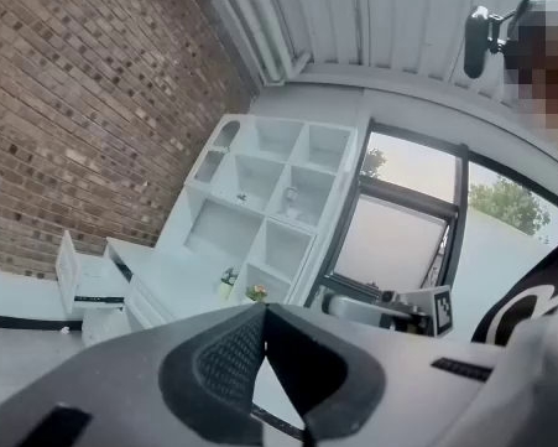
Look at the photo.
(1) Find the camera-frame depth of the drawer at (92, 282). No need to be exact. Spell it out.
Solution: Sixty-one centimetres.
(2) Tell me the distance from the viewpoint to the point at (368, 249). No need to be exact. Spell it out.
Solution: One hundred forty-two centimetres.
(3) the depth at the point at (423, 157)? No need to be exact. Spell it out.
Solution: One hundred thirty-five centimetres.
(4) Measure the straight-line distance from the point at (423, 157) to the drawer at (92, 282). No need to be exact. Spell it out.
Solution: Two hundred thirty-eight centimetres.
